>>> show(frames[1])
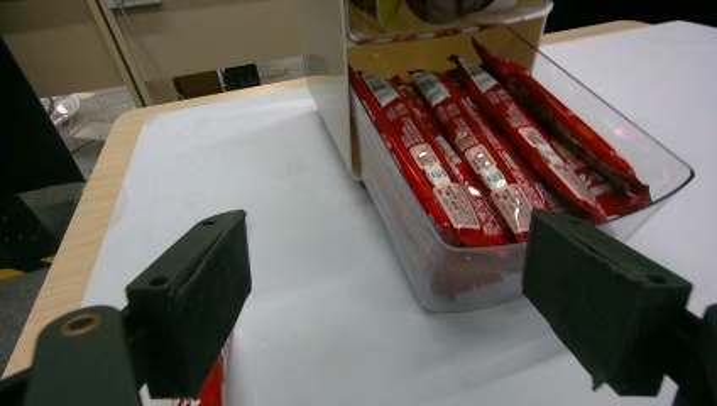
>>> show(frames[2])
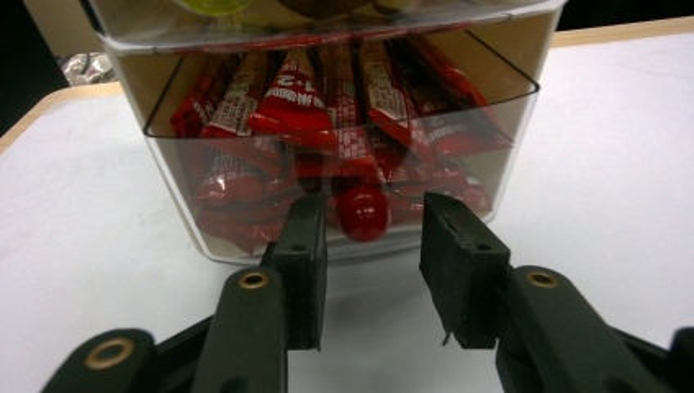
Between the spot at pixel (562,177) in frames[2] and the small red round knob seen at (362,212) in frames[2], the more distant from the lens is the spot at pixel (562,177) in frames[2].
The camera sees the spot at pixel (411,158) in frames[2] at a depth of 3.9 inches.
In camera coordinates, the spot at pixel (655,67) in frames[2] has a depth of 11.9 inches.
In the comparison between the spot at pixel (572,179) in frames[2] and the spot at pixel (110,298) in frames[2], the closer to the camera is the spot at pixel (110,298) in frames[2].
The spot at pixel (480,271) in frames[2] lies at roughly 2.9 inches from the camera.
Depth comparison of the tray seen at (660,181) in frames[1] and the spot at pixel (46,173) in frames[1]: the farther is the spot at pixel (46,173) in frames[1].
